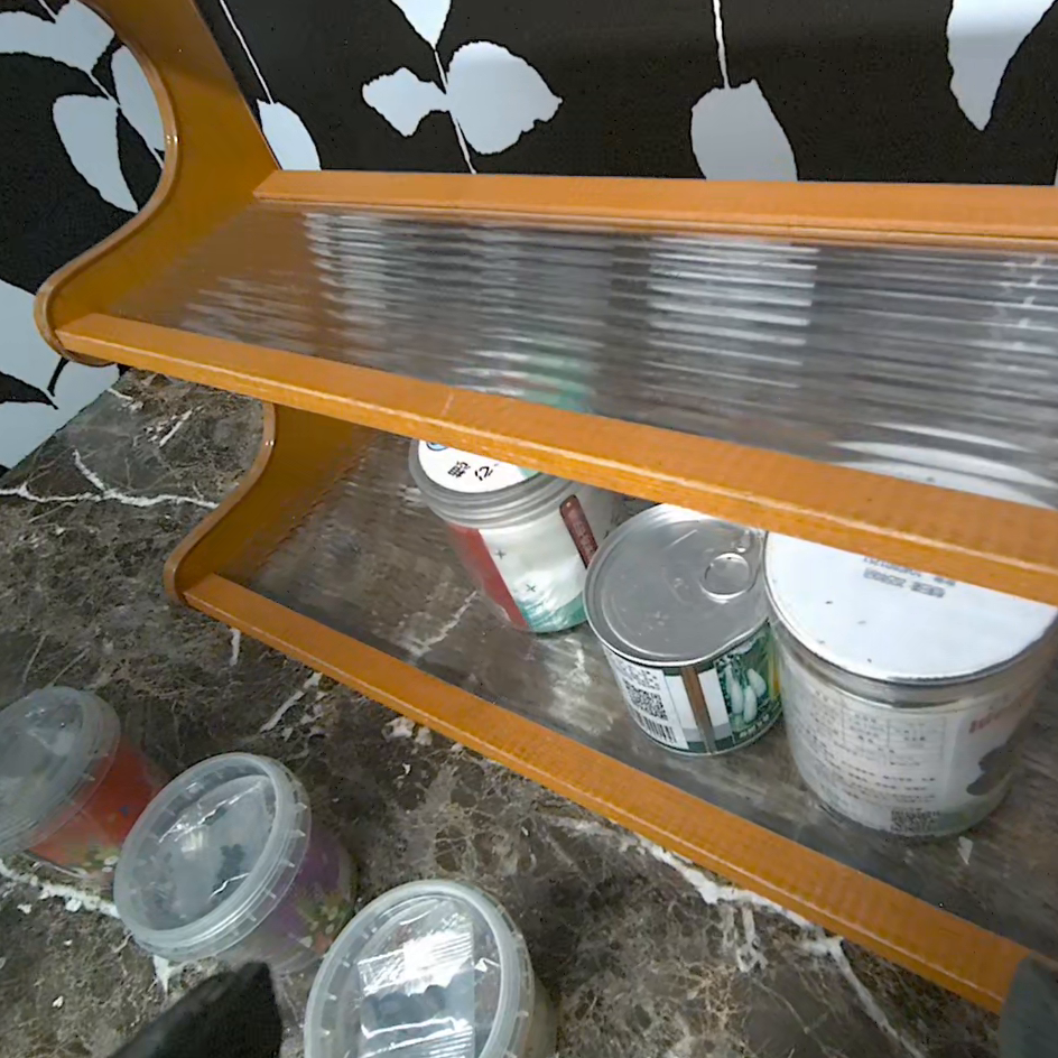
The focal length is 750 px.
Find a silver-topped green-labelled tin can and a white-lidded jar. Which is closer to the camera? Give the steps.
Silver-topped green-labelled tin can: pixel (679, 623), depth ≈ 27.3 cm
White-lidded jar: pixel (426, 1015), depth ≈ 22.8 cm
Compare the depths: 22.8 < 27.3
Closer: white-lidded jar
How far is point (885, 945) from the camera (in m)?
0.245
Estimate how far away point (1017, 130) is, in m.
0.419
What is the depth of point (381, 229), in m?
0.349
